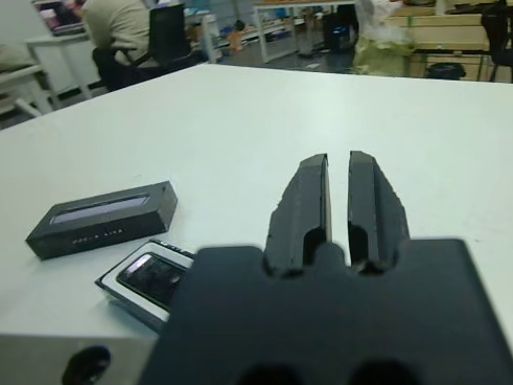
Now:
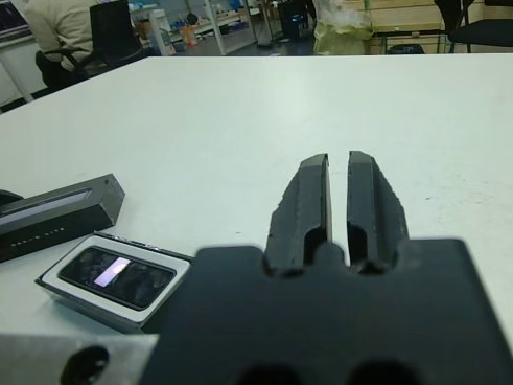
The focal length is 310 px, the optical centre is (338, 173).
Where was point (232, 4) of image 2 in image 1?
[278, 14]
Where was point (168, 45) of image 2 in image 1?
[216, 49]
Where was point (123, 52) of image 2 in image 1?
[175, 54]
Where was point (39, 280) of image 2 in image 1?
[98, 282]
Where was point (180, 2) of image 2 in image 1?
[230, 9]
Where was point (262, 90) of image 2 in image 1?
[307, 107]
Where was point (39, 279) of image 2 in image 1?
[98, 281]
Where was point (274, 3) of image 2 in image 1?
[318, 15]
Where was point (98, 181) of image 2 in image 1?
[156, 187]
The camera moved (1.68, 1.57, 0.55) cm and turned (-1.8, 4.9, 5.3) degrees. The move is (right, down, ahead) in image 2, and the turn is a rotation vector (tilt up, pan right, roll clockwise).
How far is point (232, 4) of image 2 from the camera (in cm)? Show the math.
Match in image 1: (278, 14)
Lens distortion: small
Corrected for the turn = (278, 14) rotated by (1.8, -4.9, -5.3) degrees = (233, 5)
Disparity in x = 233 - 232 = 1 px, too small to triangulate
Depth by eye ~ 403.4 cm
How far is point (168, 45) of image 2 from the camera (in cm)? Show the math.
Match in image 1: (216, 49)
Lens distortion: small
Corrected for the turn = (216, 49) rotated by (1.8, -4.9, -5.3) degrees = (170, 46)
Disparity in x = 170 - 168 = 2 px, too small to triangulate
Depth by eye ~ 334.1 cm
